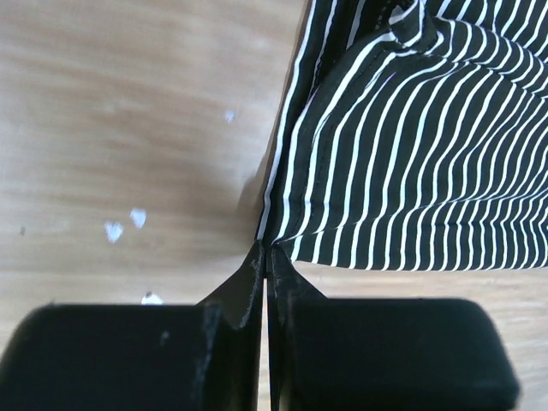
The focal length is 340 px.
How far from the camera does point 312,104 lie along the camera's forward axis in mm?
136

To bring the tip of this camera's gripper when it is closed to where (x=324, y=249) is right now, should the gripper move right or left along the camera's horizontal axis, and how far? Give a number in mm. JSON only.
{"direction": "right", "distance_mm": 28}

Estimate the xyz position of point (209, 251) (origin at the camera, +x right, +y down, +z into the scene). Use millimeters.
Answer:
(-28, 19, 145)

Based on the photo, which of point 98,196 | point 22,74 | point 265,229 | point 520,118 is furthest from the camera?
point 520,118

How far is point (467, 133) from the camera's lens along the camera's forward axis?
17.5 cm

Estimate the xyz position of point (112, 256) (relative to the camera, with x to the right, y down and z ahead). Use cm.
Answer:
(-6.3, 1.9, 13.0)

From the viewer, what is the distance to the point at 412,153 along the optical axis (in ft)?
0.55

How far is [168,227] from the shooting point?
13.4 cm

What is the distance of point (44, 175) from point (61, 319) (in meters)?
0.10

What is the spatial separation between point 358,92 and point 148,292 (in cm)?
12.4

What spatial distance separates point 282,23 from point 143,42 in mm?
48

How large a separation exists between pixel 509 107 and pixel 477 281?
0.12 meters

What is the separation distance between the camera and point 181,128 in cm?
12.0

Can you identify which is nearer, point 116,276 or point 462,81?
point 116,276

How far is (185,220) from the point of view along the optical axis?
0.443 ft

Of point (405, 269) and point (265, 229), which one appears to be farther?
point (405, 269)

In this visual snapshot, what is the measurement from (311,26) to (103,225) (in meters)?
0.11

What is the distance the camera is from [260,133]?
13.1 cm

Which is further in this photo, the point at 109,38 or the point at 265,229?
the point at 265,229

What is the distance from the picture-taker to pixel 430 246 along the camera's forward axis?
200 millimetres

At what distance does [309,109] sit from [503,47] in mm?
100

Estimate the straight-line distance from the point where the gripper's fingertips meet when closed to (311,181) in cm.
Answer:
3.6

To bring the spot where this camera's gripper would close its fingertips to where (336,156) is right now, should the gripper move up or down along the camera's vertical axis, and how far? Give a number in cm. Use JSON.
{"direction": "up", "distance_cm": 4.1}

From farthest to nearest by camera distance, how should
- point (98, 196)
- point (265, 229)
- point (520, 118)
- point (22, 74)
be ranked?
point (520, 118) > point (265, 229) > point (98, 196) > point (22, 74)

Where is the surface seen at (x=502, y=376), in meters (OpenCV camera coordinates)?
(0.020, 0.015, 0.030)

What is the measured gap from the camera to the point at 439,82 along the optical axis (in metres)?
0.16

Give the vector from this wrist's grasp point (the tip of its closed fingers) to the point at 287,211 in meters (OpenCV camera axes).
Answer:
(0.009, -0.017, 0.000)
